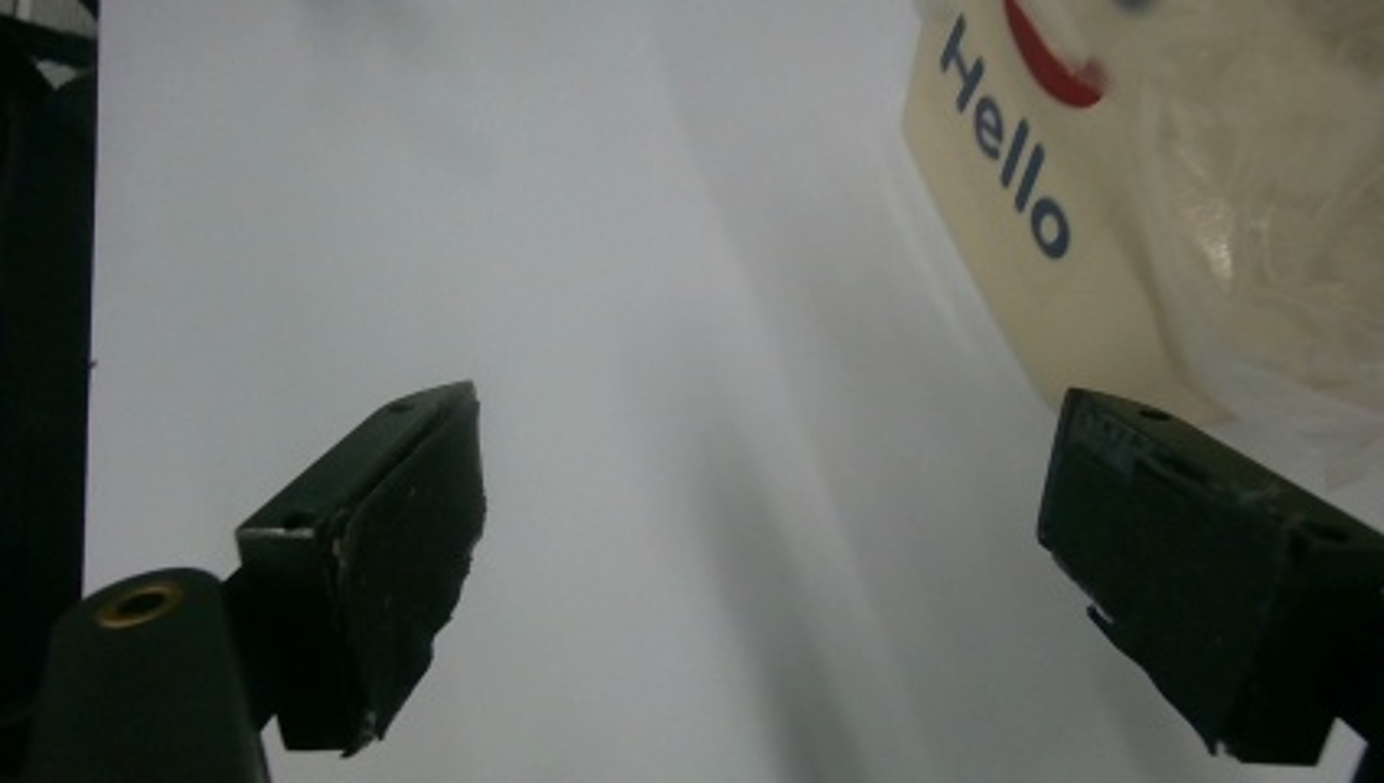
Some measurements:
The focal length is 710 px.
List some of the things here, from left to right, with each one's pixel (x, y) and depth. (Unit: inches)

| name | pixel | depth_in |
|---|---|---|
| beige hello box | [1020, 138] | 6.7 |
| clear plastic bag | [1251, 145] | 4.3 |

